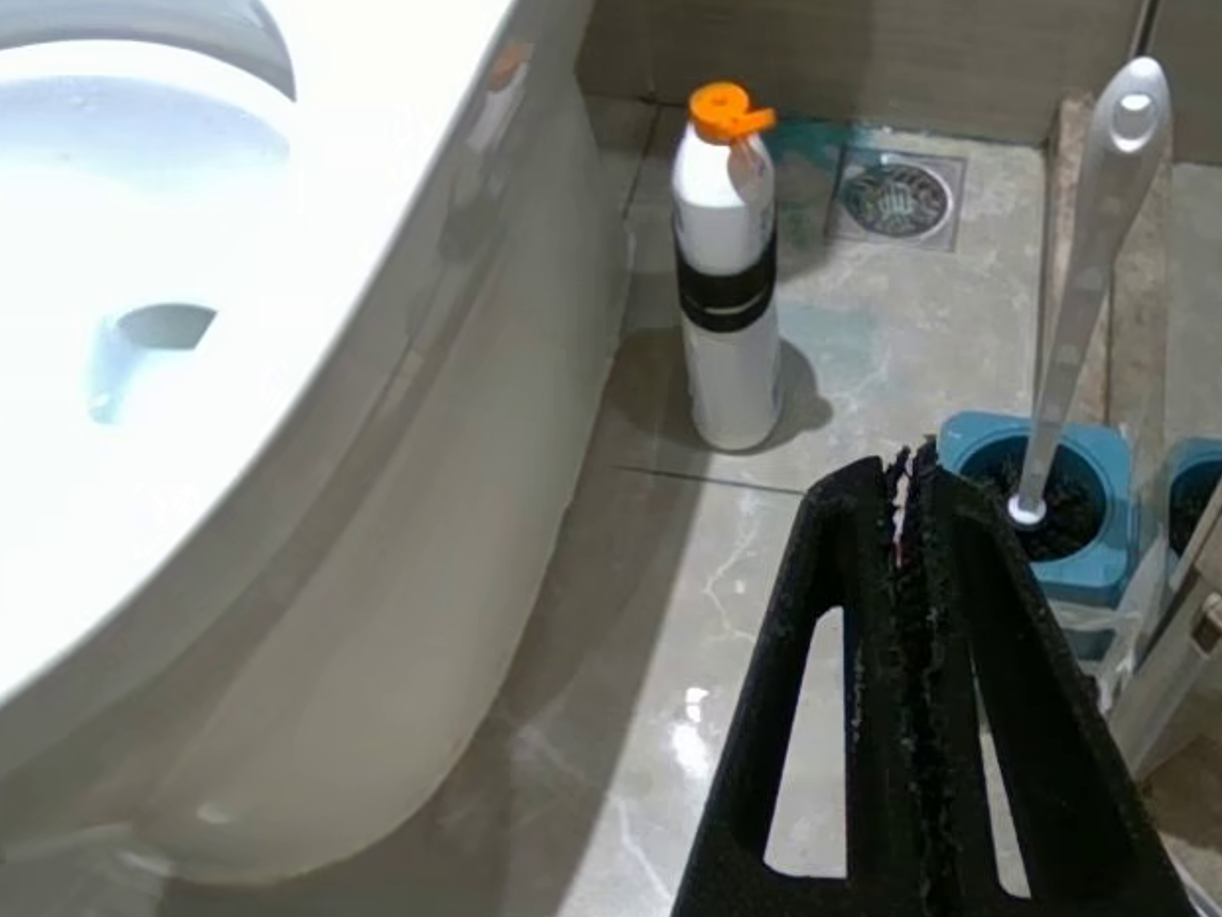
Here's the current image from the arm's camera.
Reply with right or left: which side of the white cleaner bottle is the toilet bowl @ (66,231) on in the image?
left
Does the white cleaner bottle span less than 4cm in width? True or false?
false
